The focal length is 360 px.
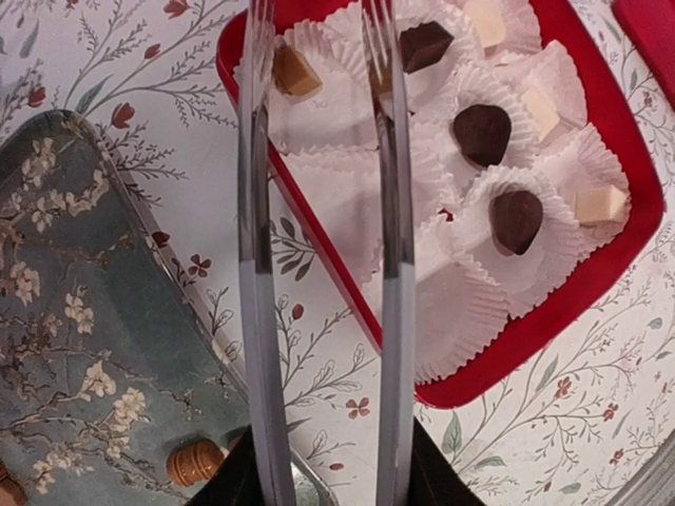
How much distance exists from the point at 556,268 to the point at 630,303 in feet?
0.359

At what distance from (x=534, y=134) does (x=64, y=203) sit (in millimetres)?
261

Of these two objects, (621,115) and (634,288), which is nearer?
(621,115)

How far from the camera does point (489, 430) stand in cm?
19.5

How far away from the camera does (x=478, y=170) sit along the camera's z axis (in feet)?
0.582

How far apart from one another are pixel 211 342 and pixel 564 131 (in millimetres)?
225

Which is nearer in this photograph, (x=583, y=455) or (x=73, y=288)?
(x=73, y=288)

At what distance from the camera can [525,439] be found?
0.199m

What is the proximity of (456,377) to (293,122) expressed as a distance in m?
0.148

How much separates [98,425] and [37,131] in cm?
17.5

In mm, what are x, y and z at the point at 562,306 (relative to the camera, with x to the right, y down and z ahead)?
(113, 29, 151)

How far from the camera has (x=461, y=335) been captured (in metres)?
0.171

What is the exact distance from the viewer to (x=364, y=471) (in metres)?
0.187

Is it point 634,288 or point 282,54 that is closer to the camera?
point 282,54

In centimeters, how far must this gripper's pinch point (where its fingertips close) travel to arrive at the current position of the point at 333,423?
10.1

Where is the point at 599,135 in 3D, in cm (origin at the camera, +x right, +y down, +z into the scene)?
(15.9, -6.8, 16.8)

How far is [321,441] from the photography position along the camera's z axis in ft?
0.602

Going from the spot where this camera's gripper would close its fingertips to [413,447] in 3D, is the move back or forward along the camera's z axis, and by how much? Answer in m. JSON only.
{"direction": "back", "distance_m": 0.023}

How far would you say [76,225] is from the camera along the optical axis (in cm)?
16.1

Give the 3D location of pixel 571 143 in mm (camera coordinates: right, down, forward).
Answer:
(139, -61, 174)

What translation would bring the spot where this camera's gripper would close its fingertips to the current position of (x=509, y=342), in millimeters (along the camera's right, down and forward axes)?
(84, -7, 61)

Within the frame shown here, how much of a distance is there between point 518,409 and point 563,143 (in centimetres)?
16.8

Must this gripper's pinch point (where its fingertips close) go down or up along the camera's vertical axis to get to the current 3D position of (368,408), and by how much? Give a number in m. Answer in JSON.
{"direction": "down", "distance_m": 0.037}

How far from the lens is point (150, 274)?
16.7cm

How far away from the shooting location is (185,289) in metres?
0.173
